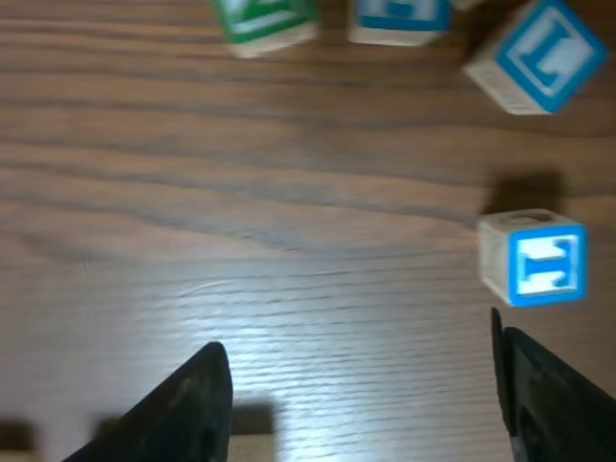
Estimate the distance from the fingertips to the blue block at column 548, row 249. (in cm)

10.8

Point the gripper at the blue-faced cube at column 535, row 64: going by the camera picture, up or down?

up

Guess how far the blue-faced cube at column 535, row 64 is from the lens. (in cm)

15.8

How far do I need to slide sideways to line up with the blue-faced cube at column 535, row 64 in cm? Count right as positive.

6.2

